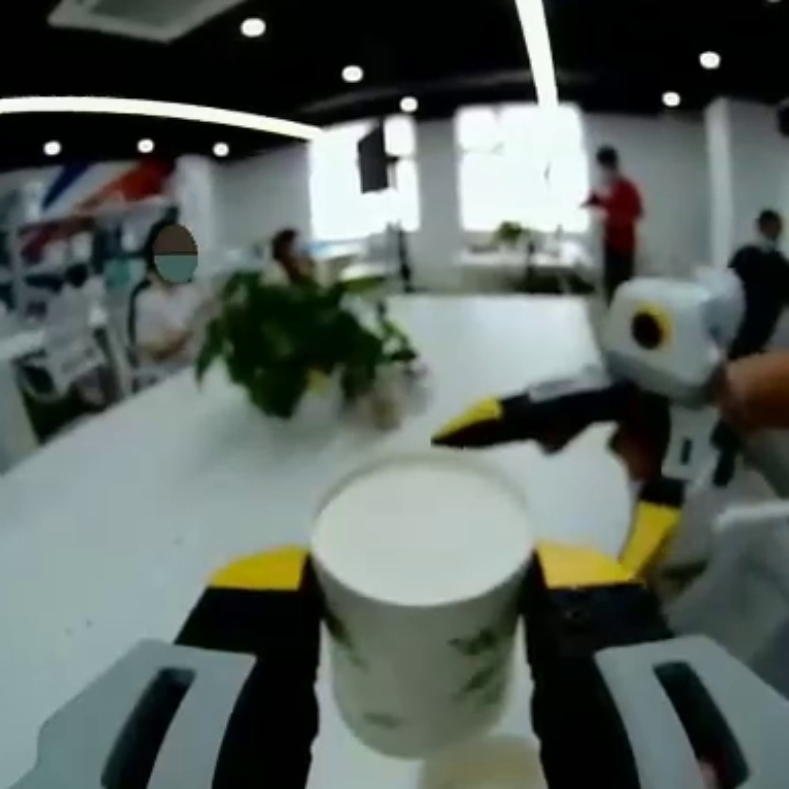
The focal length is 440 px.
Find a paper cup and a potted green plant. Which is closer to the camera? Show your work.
Paper cup: at (421, 546), depth ≈ 9.0 cm
Potted green plant: at (285, 338), depth ≈ 67.9 cm
Depths: 9.0 < 67.9
Closer: paper cup
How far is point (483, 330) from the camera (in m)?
1.440
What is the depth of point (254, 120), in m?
4.413
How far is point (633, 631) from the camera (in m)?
0.063
